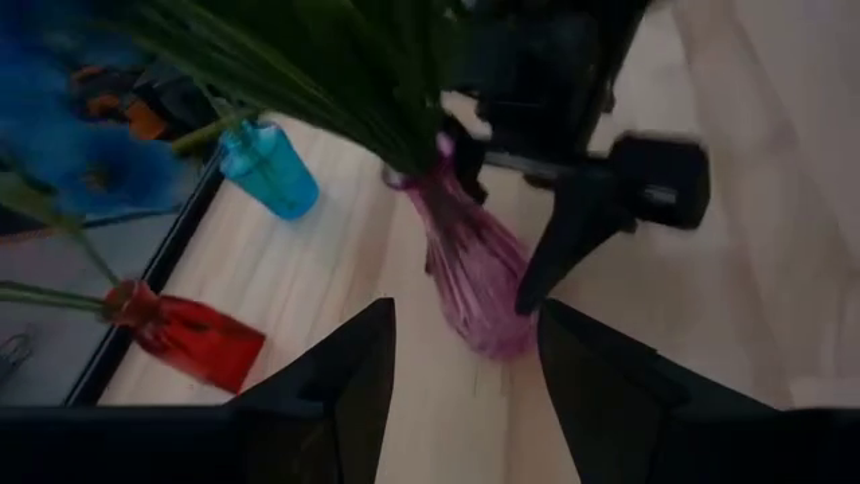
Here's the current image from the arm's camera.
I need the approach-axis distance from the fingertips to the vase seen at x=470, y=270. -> Ignoring sideways offset, the vase seen at x=470, y=270 is ahead of the fingertips along the tool axis by 10.7 cm.
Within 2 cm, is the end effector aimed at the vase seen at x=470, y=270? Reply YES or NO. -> NO.
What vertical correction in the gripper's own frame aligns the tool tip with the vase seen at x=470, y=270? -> The up/down move of the end effector in its own frame that lines it up with the vase seen at x=470, y=270 is 3.2 cm down.
